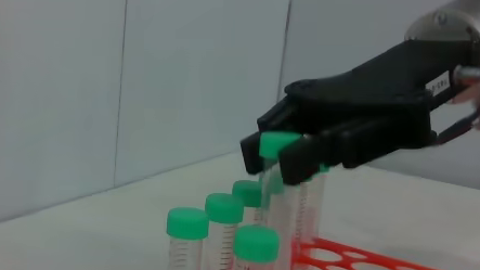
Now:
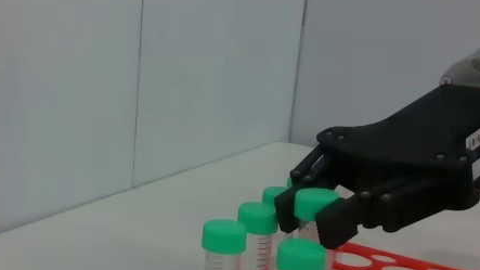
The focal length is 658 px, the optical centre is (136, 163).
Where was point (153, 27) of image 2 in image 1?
[138, 29]
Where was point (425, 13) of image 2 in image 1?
[406, 23]
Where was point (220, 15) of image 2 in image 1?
[205, 20]
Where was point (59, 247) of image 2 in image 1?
[39, 240]
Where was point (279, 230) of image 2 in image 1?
[244, 219]
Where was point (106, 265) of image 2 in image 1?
[84, 257]
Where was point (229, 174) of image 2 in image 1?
[211, 175]
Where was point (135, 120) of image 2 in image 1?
[119, 120]
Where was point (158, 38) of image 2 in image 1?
[143, 40]
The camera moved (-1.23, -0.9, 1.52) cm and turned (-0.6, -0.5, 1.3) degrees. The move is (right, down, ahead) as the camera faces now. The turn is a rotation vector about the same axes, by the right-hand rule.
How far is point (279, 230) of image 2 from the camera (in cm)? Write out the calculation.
Match in image 1: (244, 219)
Lens distortion: small
Without the rotation = (244, 219) rotated by (0.6, 0.5, -1.3) degrees = (251, 210)
Disparity in x = 251 - 279 = -28 px
Pixels from centre = 251 - 136 = 115 px
Depth = (focal length * move right - pixels from centre * move ahead) / disparity = (658 * (-1.23) - 115 * 1.52) / (-28) = (-809.34 - 174.8) / (-28) = -984.14 / (-28) = 35.1 cm
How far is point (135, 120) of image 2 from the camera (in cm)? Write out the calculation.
Match in image 1: (119, 120)
Lens distortion: small
Without the rotation = (119, 120) rotated by (0.6, 0.5, -1.3) degrees = (124, 113)
Disparity in x = 124 - 135 = -11 px
Pixels from centre = 124 - 136 = -12 px
Depth = (focal length * move right - pixels from centre * move ahead) / disparity = (658 * (-1.23) - (-12) * 1.52) / (-11) = (-809.34 - (-18.24)) / (-11) = -791.1 / (-11) = 71.9 cm
